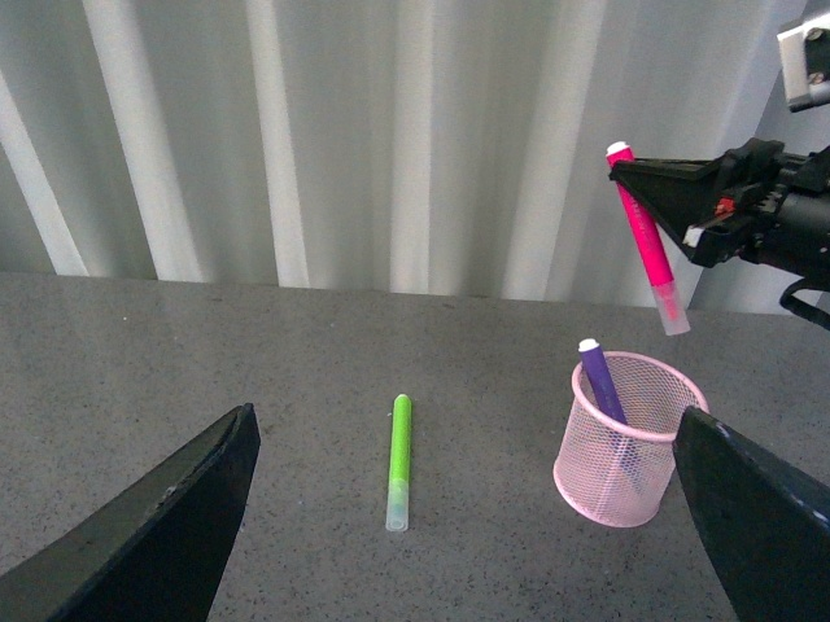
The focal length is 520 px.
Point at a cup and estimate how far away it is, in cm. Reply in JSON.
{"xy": [612, 467], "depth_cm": 34.9}
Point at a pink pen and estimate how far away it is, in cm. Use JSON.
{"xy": [669, 305], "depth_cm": 31.9}
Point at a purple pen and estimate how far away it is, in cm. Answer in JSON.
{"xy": [594, 366], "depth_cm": 36.6}
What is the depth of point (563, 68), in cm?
50.7
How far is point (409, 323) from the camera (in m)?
0.605
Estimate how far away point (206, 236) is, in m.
0.645
